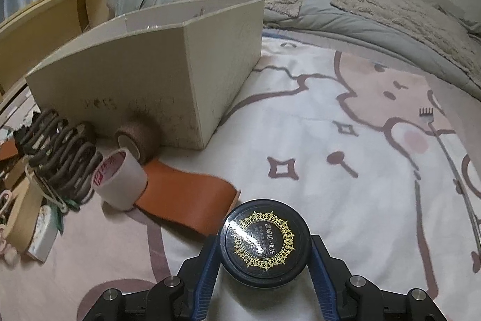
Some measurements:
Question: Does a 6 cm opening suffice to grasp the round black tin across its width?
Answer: yes

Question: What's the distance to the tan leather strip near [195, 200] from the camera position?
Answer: approximately 14 cm

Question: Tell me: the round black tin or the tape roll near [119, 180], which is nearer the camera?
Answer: the round black tin

